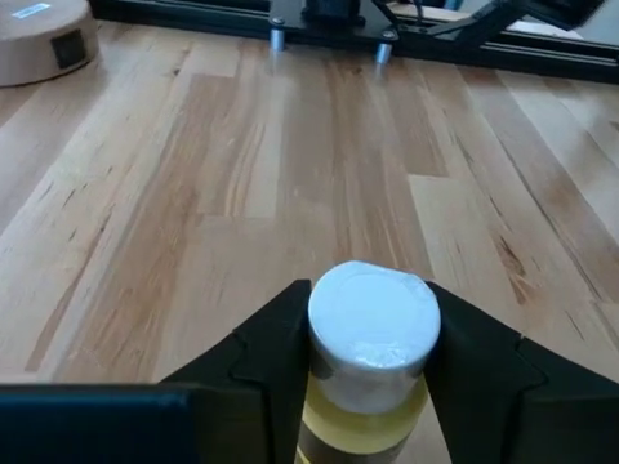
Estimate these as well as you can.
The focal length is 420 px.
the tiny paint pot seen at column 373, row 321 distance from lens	83 mm
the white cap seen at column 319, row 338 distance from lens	81 mm
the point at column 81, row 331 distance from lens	182 mm
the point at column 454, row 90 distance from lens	389 mm
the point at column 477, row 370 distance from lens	70 mm
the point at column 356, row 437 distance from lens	94 mm
